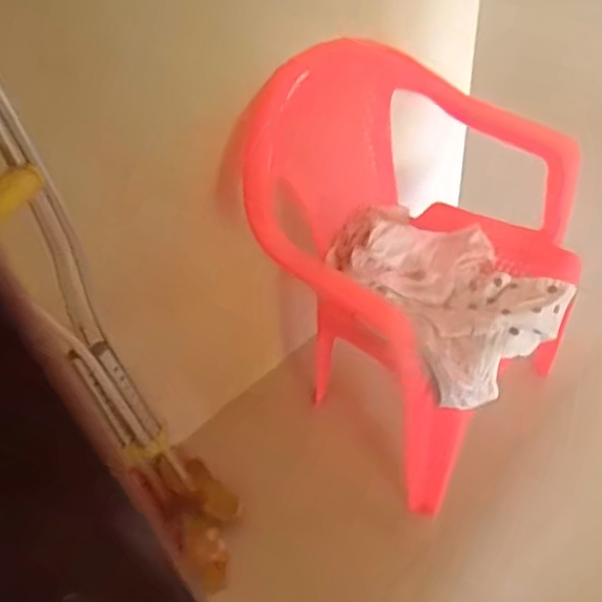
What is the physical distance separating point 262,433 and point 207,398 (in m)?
0.298

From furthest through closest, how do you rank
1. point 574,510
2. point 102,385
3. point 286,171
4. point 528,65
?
point 528,65 > point 574,510 > point 286,171 > point 102,385

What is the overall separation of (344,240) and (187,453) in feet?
1.893

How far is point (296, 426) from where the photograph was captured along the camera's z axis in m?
1.524

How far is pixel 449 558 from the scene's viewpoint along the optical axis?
4.668ft

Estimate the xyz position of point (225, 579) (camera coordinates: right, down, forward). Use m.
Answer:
(-0.155, 0.569, 1.427)

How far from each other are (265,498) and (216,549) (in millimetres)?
142

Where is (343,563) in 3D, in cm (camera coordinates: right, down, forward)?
(8.7, 54.7, 145.6)

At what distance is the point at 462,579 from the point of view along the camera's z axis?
1.378 meters

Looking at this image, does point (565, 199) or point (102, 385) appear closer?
point (102, 385)

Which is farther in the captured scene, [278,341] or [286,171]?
[278,341]

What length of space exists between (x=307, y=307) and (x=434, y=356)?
23.12 inches

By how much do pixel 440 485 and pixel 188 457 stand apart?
53.7cm

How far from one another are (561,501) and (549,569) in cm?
19.4

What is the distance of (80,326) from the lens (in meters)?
1.063

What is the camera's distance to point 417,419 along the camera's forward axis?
122.1cm

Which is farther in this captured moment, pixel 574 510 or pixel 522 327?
pixel 574 510

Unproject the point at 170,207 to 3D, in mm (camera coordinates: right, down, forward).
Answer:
(-346, -248, 1844)

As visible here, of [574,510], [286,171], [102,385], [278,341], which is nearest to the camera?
[102,385]

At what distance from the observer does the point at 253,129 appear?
47.30 inches

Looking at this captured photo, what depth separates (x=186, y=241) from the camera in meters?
1.876

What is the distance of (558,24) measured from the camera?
7.807ft

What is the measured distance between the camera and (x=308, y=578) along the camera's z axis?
4.748ft
